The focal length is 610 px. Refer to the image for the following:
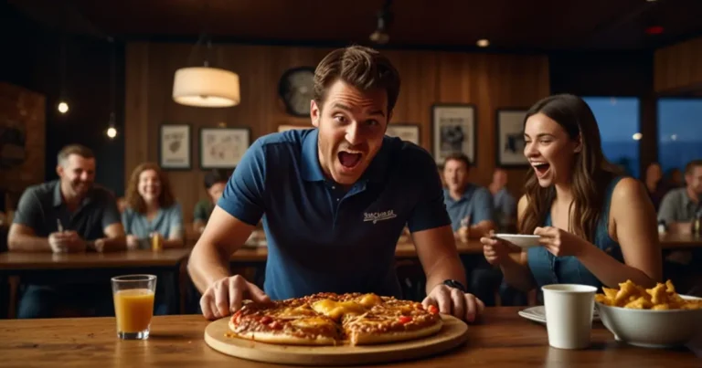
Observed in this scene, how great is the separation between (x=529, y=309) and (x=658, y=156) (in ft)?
25.5

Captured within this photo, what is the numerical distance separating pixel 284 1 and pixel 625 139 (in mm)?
5339

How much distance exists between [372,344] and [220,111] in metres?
6.41

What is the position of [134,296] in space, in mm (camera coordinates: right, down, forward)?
(-506, 263, 1437)

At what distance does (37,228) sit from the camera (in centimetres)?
419

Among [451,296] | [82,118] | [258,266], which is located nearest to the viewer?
[451,296]

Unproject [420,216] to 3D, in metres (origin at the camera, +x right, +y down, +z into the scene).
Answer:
(0.23, 0.11, 2.00)

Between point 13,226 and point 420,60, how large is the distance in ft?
16.7

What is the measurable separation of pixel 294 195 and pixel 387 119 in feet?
1.28

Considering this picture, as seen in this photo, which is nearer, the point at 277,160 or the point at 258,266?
the point at 277,160

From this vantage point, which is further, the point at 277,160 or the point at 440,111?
the point at 440,111

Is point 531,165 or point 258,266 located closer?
point 531,165

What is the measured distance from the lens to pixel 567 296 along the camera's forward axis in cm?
128

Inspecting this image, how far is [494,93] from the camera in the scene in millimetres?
7844

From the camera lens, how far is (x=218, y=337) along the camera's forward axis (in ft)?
4.26

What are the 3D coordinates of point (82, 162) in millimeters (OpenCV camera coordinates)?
(-1786, -146, 4082)

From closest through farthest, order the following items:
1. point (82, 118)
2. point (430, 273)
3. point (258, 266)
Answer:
1. point (430, 273)
2. point (258, 266)
3. point (82, 118)

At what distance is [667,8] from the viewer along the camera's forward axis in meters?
6.29

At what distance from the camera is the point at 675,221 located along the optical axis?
550 centimetres

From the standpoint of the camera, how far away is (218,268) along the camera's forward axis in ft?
5.72

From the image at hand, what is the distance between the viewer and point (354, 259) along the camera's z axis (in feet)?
6.34

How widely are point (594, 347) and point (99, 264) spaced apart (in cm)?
308

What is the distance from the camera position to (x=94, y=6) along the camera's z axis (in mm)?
5984
